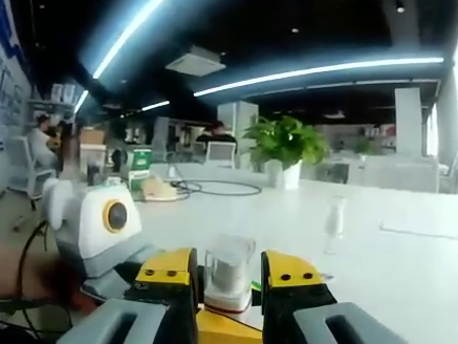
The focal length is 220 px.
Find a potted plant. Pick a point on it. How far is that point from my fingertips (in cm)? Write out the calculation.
Where the fingertips would meet: at (255, 235), depth ≈ 12.8 cm
Potted plant: at (286, 143), depth ≈ 85.8 cm
Ahead = object depth - fingertip depth = 85.8 - 12.8 = 73.0 cm
Right of the fingertips ≈ 18.5 cm
Down from the fingertips ≈ -6.1 cm
Distance = √(ahead² + right² + down²) = √(73.0² + 18.5² + (-6.1)²) = 75.6 cm
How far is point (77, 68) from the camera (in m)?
3.611
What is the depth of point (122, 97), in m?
5.256
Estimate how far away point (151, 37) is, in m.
3.060
